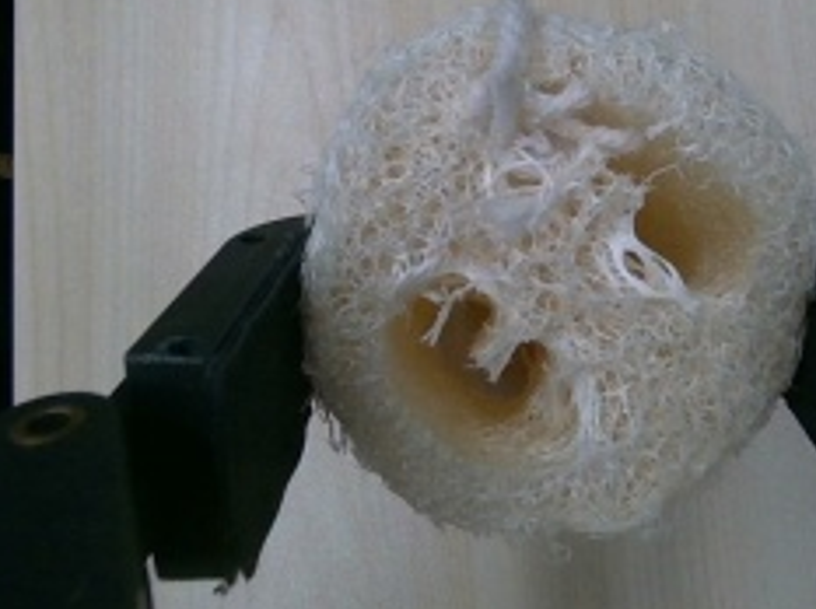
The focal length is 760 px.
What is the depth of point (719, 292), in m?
0.072
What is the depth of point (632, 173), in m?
0.071
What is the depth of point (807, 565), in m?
0.162
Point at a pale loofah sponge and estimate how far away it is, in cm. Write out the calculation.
Location: (565, 208)
Edges: (473, 531), (631, 34)
Size in the image = sqrt((631 - 473)^2 + (531 - 34)^2) = 522 px
True size: about 4.9 cm
Distance = focal length * true size / size in the image = 760 * 4.9 / 522 = 7.1 cm
